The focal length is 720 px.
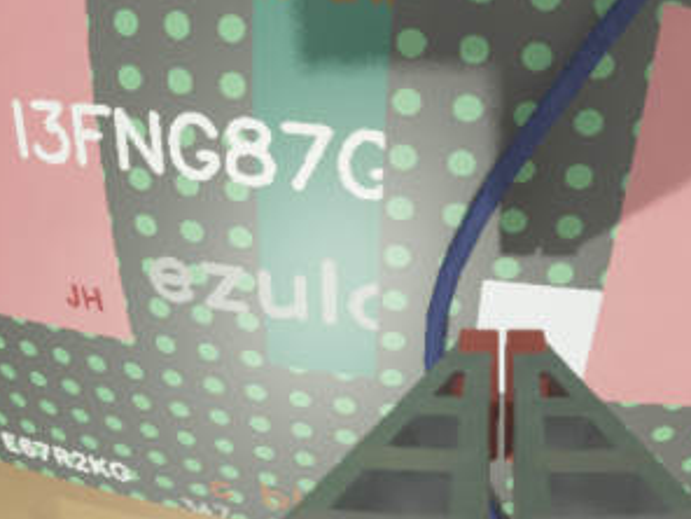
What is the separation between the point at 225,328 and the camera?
146 millimetres

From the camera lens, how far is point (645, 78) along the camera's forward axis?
0.333 ft

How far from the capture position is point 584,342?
131 millimetres

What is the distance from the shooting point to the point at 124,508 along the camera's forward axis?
0.192 metres

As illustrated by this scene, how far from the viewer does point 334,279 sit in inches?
5.26

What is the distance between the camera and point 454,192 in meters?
0.119

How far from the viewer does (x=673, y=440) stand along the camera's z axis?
0.463 ft

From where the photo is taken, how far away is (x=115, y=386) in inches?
6.43
